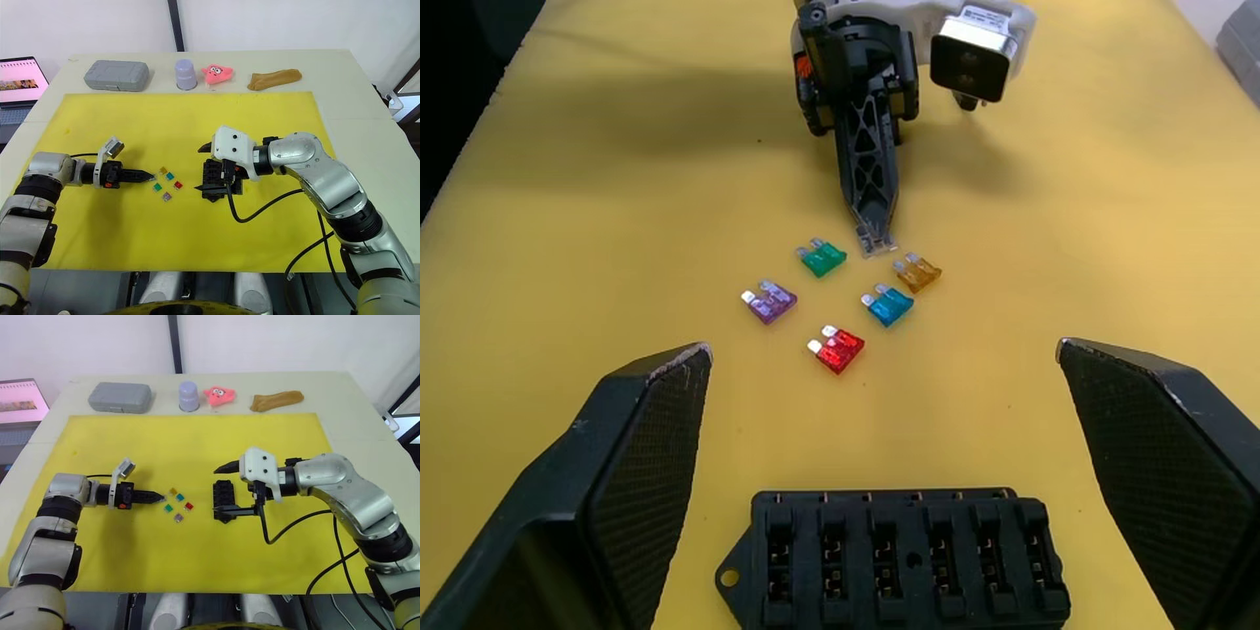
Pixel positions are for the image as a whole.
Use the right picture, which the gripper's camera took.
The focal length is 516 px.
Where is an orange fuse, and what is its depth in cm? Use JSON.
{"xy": [918, 275], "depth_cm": 23.4}
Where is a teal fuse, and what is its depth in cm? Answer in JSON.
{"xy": [889, 306], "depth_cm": 22.2}
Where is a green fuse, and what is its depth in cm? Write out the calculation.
Position in the image: (823, 257)
Opposite edges: (804, 266), (834, 246)
Size in the image = √((834 − 804)² + (266 − 246)²) = 36 px
Real size ≈ 1.7 cm
Distance = focal length × real size / size in the image = 516 × 1.7 / 36 = 24.4 cm
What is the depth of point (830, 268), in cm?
23.8
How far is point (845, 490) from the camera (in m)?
0.170
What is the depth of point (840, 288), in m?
0.232
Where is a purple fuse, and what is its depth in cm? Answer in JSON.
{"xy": [770, 302], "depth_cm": 22.2}
